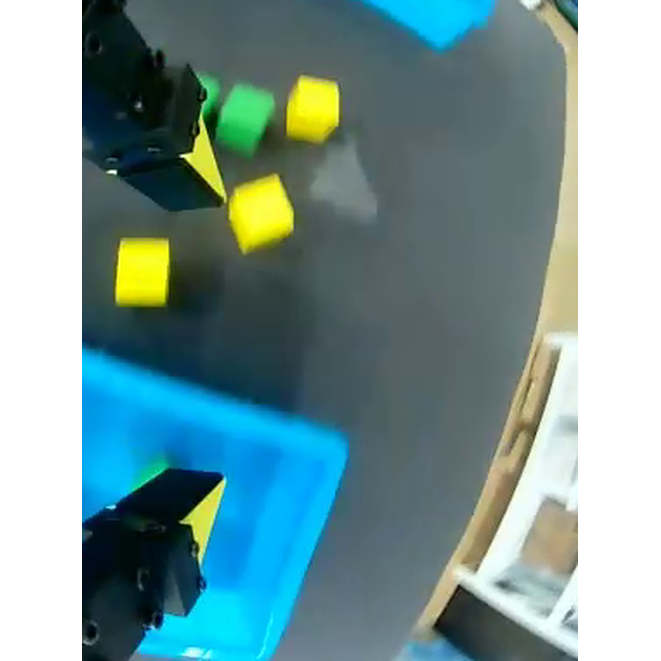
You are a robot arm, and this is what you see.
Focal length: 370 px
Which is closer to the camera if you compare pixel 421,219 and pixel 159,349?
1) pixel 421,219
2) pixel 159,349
2) pixel 159,349
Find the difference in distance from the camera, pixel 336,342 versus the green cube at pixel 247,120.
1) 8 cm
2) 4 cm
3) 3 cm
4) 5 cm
4) 5 cm
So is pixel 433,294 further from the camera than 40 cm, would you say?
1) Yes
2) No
2) No
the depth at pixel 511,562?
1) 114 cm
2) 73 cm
1) 114 cm
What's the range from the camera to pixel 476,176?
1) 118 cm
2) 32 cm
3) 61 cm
2) 32 cm
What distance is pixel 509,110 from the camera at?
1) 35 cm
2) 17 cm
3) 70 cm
1) 35 cm
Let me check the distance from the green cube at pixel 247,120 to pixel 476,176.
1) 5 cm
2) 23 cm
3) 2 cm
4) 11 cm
2) 23 cm
